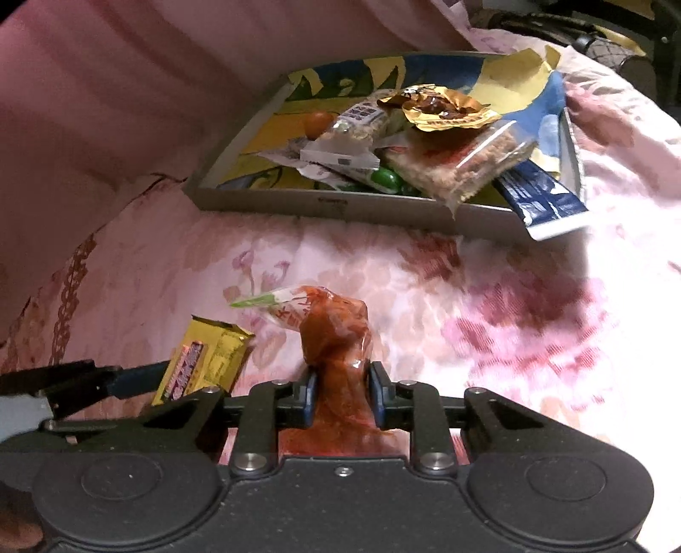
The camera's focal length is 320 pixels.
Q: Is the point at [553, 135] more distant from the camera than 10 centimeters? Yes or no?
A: yes
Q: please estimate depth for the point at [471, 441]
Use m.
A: 0.076
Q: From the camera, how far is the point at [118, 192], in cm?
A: 40.0
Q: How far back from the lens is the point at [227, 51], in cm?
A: 31.5
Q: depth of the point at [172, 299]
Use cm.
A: 24.4
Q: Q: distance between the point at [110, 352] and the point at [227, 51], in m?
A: 0.394
